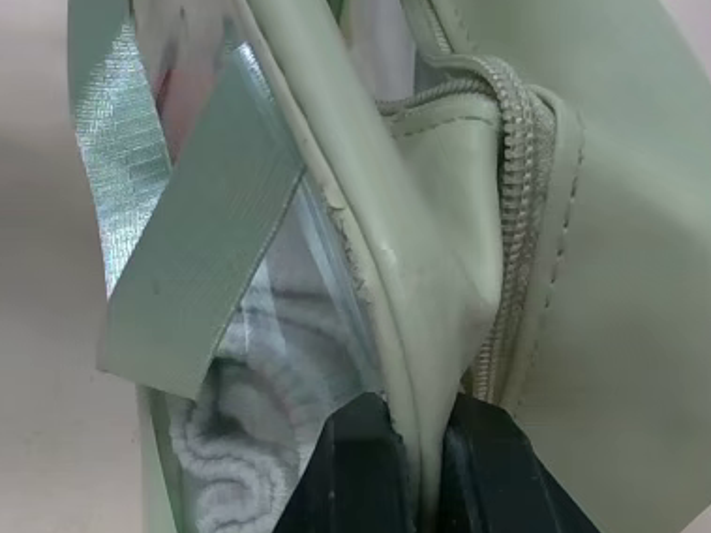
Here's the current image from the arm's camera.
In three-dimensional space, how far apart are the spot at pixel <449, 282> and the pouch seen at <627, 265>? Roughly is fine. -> 3 centimetres
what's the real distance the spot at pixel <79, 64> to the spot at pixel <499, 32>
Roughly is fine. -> 12 centimetres
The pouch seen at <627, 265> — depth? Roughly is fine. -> 10 centimetres
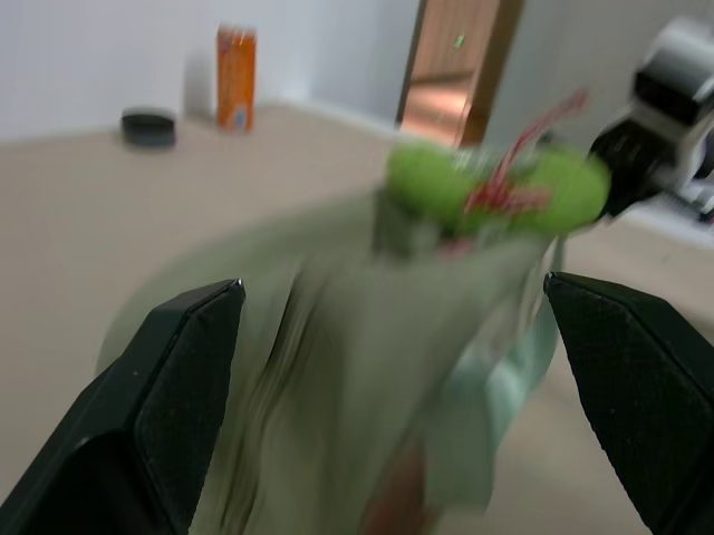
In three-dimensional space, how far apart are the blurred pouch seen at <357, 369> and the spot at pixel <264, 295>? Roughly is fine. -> 3 centimetres
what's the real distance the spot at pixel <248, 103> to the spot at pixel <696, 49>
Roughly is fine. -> 54 centimetres
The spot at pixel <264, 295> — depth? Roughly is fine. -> 11 centimetres
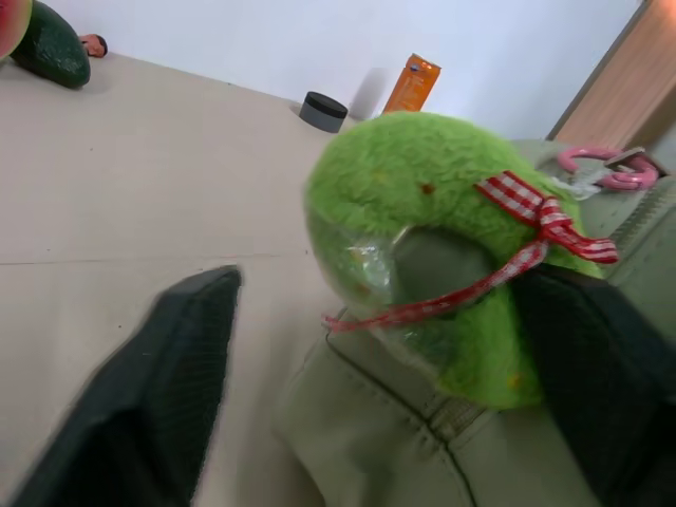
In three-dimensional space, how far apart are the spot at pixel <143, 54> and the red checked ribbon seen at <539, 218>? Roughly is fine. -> 53 centimetres
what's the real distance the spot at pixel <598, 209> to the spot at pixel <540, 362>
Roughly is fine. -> 5 centimetres
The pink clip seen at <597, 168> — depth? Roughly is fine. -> 11 centimetres
